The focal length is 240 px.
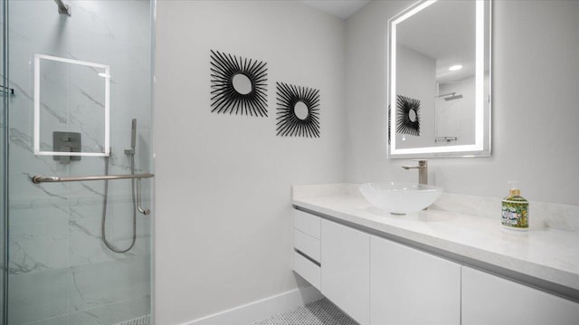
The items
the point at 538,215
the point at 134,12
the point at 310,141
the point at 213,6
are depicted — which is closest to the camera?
the point at 538,215

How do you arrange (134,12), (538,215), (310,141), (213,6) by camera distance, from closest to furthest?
(538,215), (134,12), (213,6), (310,141)

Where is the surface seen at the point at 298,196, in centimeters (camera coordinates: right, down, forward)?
(7, 26, 184)

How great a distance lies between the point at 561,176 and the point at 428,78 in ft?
2.75

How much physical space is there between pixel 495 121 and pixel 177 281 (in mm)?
1958

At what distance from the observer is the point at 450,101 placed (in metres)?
1.40

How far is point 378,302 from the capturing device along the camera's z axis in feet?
3.67

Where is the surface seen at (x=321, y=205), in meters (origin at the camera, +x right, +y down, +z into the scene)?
(0.20, 0.28, 1.52)

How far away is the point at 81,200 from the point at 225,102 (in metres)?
0.93

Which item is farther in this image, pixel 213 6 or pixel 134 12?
pixel 213 6

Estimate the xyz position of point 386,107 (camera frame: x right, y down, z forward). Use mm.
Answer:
(721, -409, 1774)

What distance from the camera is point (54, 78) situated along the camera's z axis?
110cm

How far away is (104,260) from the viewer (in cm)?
126

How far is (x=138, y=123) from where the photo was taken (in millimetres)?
1312

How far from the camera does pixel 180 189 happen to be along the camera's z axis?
1450mm

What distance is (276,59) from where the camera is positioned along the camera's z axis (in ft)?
5.86

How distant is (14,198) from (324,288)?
1.65 meters

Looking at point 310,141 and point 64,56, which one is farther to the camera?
point 310,141

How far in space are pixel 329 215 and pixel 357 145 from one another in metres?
0.80

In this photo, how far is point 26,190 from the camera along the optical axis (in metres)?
1.10

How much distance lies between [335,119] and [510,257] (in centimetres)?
154

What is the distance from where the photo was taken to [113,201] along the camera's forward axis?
1.27 meters

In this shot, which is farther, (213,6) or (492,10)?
(213,6)
